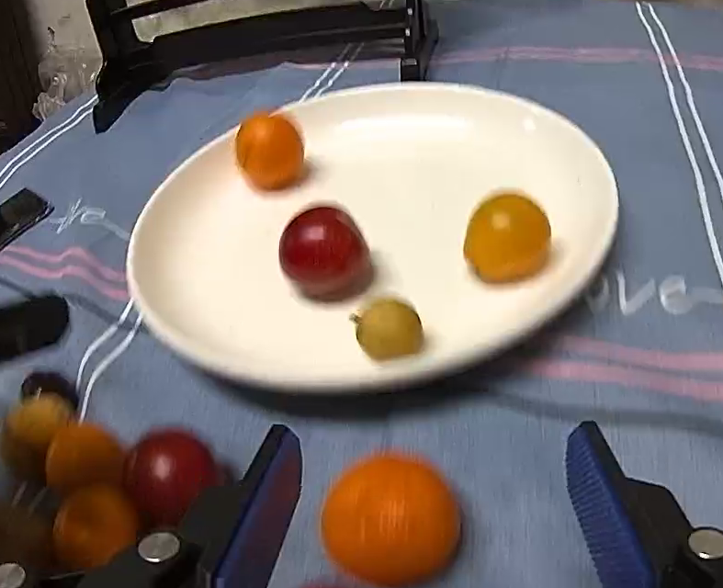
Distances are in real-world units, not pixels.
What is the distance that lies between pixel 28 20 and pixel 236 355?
173.2 centimetres

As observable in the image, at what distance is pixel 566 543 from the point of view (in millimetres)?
163

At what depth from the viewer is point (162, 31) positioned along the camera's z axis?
1.289m

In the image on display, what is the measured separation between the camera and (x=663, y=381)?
19.6cm

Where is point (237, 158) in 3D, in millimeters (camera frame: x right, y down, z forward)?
(-79, -84, 341)

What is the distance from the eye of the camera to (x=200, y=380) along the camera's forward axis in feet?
0.832

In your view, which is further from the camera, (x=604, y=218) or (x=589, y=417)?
(x=604, y=218)

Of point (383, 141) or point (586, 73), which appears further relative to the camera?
point (586, 73)

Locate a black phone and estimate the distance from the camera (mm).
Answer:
(4, 220), 418 mm

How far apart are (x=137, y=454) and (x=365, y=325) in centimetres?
9.8

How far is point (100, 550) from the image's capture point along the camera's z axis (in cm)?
16.6

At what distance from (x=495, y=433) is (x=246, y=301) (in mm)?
141

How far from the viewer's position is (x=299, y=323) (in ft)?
0.858

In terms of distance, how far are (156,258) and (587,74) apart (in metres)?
0.342

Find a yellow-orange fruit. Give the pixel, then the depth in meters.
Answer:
(506, 235), 0.239 meters

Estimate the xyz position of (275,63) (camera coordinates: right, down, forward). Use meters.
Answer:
(-0.096, -0.240, 0.556)

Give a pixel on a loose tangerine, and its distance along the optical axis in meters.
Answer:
(389, 516), 0.155 meters

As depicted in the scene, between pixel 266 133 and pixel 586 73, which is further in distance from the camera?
pixel 586 73

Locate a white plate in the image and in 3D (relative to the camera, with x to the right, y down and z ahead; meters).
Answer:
(536,123), at (0.103, -0.102, 0.315)

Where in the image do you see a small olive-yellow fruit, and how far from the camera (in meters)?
(389, 327), 0.207 meters

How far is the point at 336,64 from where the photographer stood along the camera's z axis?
53.2cm

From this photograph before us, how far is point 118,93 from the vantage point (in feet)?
1.847

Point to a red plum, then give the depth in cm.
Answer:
(322,253), 24.5 cm
